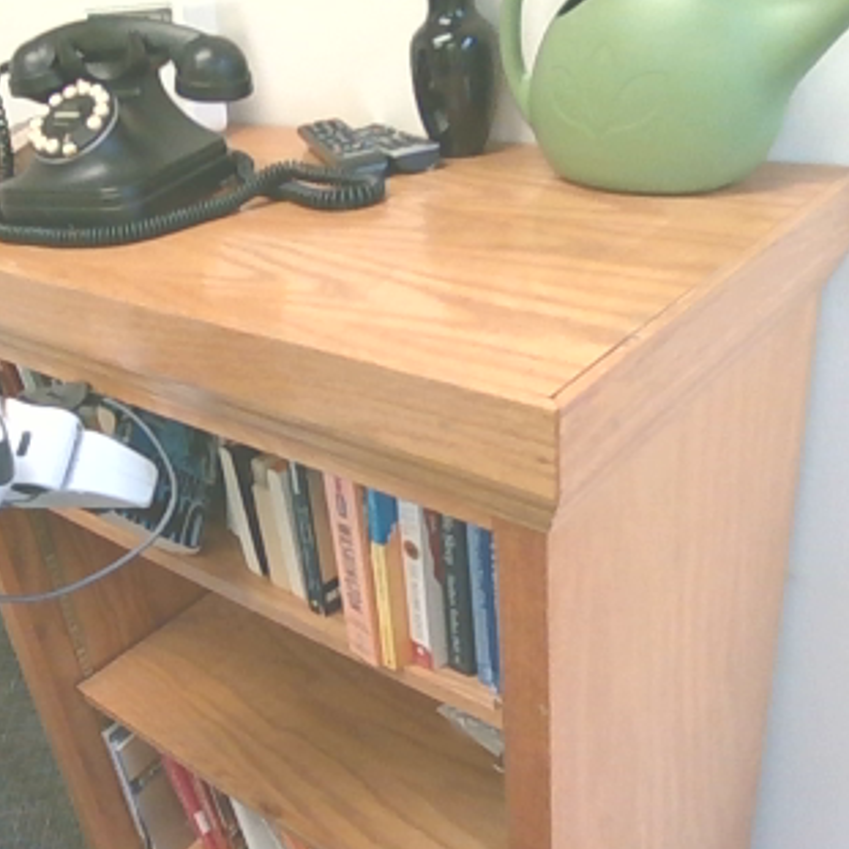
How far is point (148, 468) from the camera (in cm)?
87.1
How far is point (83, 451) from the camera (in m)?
0.84
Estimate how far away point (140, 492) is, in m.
0.86
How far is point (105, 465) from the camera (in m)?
0.84
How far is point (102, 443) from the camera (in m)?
0.85
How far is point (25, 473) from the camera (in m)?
0.83
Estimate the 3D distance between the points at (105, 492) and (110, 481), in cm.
1.0
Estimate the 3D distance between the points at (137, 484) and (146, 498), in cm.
1.4
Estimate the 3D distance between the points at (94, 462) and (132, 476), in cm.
3.4
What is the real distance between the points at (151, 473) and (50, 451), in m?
0.09
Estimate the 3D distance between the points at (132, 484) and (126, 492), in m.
0.008
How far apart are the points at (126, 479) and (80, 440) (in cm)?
4.7
